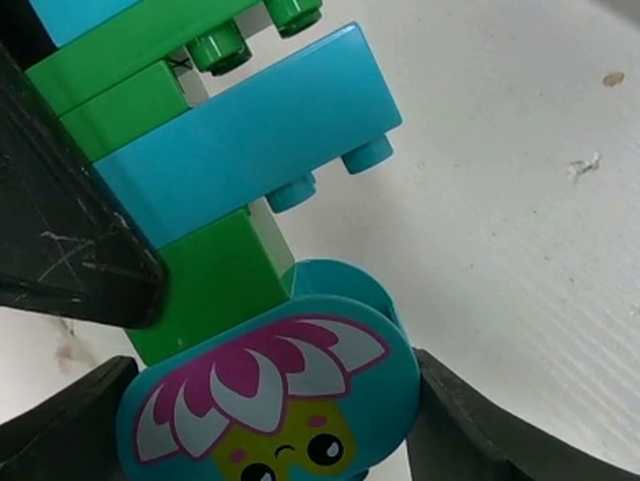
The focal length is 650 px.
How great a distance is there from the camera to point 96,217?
10.9 centimetres

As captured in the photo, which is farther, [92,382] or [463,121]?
[463,121]

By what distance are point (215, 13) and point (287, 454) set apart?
3.19 inches

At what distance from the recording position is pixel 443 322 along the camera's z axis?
215 mm

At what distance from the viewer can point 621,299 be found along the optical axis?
19.5 cm

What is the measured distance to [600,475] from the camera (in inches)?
3.05

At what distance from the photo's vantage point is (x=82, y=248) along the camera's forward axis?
0.359 ft

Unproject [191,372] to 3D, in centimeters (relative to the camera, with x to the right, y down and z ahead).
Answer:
(-2.5, 2.5, 12.1)

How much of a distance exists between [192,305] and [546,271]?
12.4 centimetres

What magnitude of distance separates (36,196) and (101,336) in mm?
180

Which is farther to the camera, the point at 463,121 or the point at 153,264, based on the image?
the point at 463,121

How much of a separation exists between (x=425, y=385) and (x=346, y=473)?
0.076ft

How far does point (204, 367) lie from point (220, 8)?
0.211 ft

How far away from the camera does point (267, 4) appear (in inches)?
4.42

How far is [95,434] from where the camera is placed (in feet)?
0.369

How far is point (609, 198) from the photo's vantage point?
0.646 feet

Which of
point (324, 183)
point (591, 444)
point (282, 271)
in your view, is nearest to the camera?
point (282, 271)

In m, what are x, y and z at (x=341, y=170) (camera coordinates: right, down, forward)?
(0.007, -0.025, 0.231)

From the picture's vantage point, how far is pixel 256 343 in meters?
0.121

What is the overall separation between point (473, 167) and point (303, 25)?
11.0 centimetres

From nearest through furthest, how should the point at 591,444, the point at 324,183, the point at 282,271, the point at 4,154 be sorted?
the point at 4,154 < the point at 282,271 < the point at 591,444 < the point at 324,183

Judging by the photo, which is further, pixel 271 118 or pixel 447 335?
pixel 447 335

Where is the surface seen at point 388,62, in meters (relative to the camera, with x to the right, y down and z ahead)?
(0.023, -0.061, 0.226)
